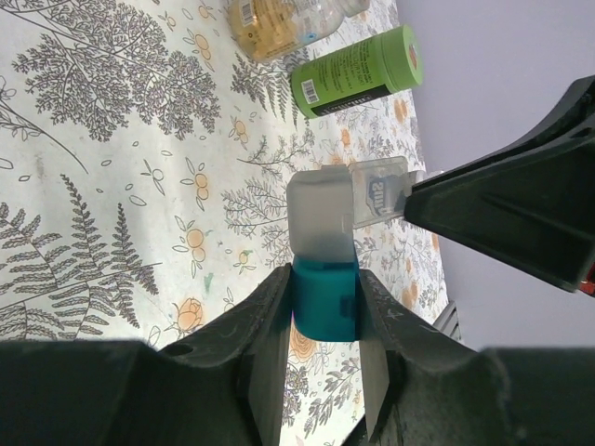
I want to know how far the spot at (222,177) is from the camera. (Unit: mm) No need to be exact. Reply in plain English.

Roughly 268 mm.

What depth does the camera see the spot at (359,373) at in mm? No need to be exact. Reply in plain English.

It's roughly 387 mm from the lens.

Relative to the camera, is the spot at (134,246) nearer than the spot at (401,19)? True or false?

true

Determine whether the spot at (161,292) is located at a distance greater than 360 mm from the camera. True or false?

false

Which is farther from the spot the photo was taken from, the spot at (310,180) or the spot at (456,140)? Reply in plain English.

The spot at (456,140) is further away.

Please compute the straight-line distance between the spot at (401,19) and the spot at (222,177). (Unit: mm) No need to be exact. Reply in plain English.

The distance is about 662 mm.

